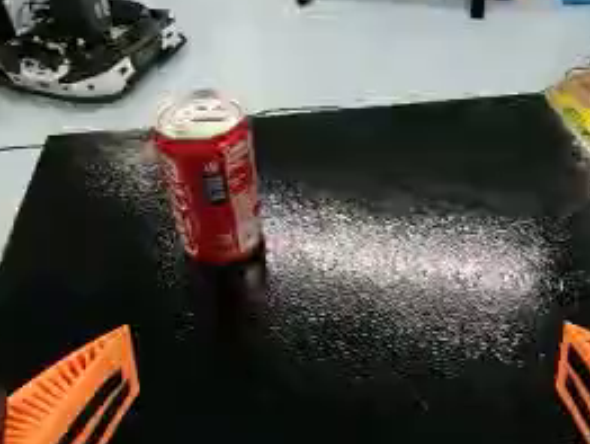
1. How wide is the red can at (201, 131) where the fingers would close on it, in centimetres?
approx. 5.3 cm
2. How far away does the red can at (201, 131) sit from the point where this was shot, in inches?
approx. 11.8 in
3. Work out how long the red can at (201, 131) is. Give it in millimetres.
approx. 110 mm
